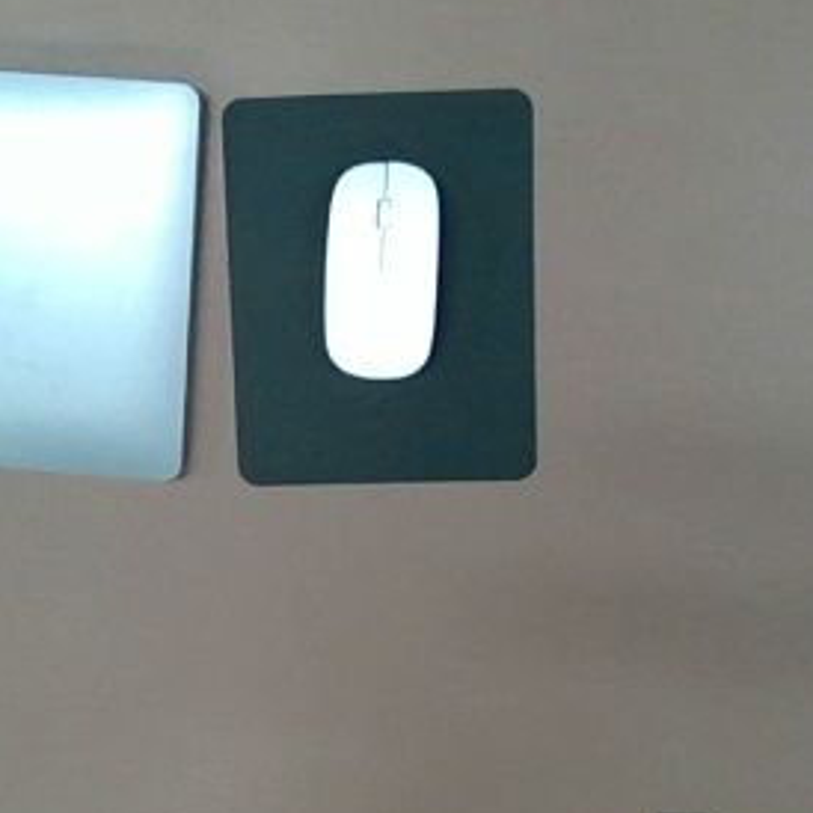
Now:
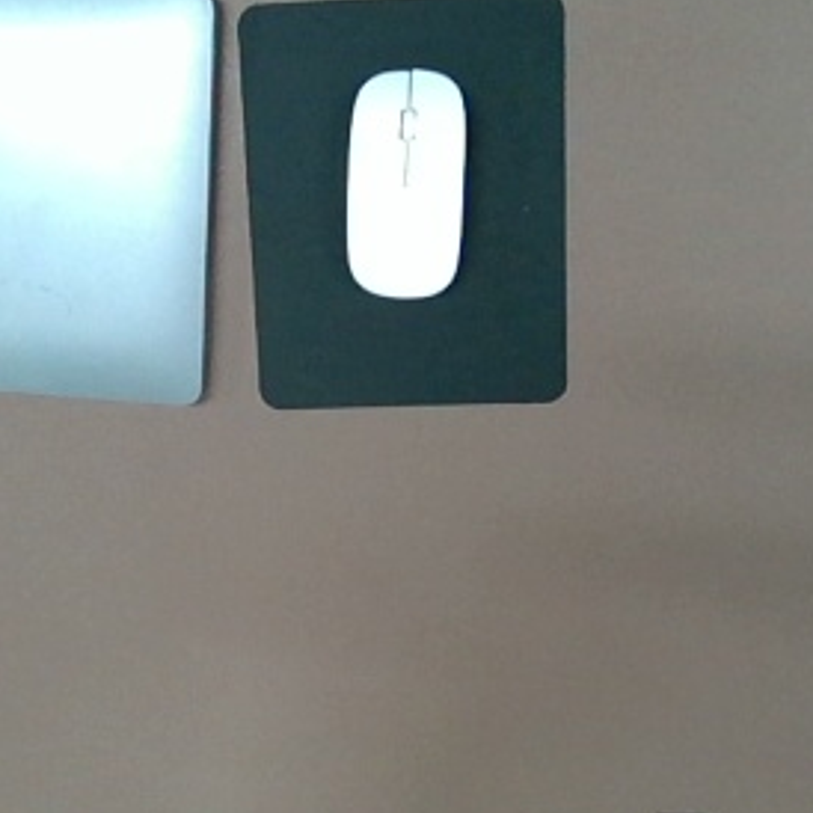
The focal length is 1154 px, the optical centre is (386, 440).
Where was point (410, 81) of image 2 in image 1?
[387, 173]
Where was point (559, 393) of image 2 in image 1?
[529, 471]
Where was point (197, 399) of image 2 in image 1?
[176, 474]
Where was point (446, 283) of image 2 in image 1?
[420, 365]
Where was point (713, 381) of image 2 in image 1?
[677, 460]
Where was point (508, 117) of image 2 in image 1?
[480, 207]
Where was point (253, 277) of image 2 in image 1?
[233, 357]
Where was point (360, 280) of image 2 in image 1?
[337, 361]
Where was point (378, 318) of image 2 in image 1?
[354, 398]
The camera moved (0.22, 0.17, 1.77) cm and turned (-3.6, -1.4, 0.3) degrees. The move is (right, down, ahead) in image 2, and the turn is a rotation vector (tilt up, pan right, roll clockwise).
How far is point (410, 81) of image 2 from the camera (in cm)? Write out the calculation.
Same point in image 1: (387, 173)
Lens distortion: small
With the camera's turn undone = (387, 173) rotated by (3.6, 1.4, -0.3) degrees = (414, 95)
Shift in y = 95 - 81 = 14 px
Pixels from centre = 95 - 440 = -345 px
Depth = (focal length * move down - pixels from centre * move ahead) / shift = (1154 * 0.17 - (-345) * 1.77) / 14 = (196.18 - (-610.65)) / 14 = 806.83 / 14 = 57.6 cm
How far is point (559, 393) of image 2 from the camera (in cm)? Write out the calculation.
Same point in image 1: (529, 471)
Lens distortion: small
With the camera's turn undone = (529, 471) rotated by (3.6, 1.4, -0.3) degrees = (558, 398)
Shift in y = 398 - 393 = 5 px, too small to triangulate
Estimated depth: about 61.5 cm
